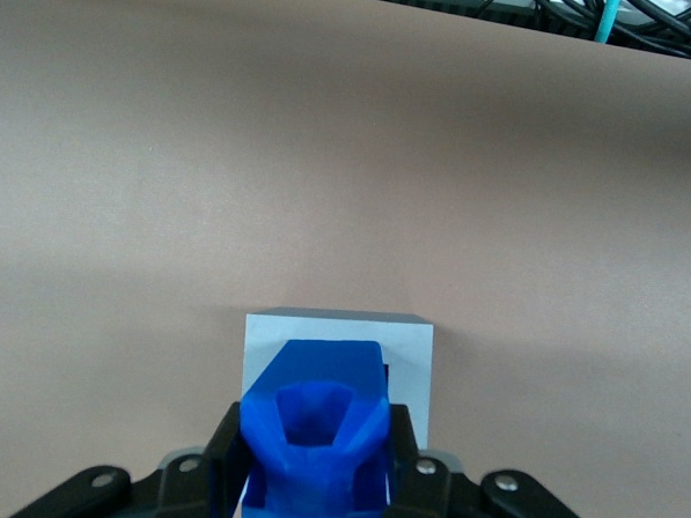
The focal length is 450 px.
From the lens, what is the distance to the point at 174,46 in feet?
1.004

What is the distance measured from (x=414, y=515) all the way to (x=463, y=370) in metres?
0.219

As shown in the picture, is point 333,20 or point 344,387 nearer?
point 344,387

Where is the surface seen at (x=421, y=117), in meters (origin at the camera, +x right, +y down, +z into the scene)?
(0.051, -0.095, 0.298)

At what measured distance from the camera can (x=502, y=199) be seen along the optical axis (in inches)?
11.55

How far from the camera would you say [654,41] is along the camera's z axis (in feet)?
1.007

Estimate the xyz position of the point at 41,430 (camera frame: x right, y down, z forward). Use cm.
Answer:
(-20.2, 11.4, 29.5)

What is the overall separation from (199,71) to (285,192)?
0.103 m

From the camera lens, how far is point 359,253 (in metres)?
0.294

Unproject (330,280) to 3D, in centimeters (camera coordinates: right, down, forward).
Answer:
(-1.0, 1.4, 29.4)

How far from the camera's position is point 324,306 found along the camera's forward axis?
29.4cm

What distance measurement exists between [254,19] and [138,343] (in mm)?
233

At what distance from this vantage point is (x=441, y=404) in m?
0.287

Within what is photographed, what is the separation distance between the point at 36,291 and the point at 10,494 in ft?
0.439

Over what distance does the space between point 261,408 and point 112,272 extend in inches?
8.31

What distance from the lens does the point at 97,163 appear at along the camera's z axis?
11.95 inches

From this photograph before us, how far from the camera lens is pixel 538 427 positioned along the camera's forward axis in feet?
0.934

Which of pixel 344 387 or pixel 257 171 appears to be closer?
pixel 344 387

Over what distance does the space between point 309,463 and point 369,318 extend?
108 millimetres

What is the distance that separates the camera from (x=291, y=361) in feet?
0.592
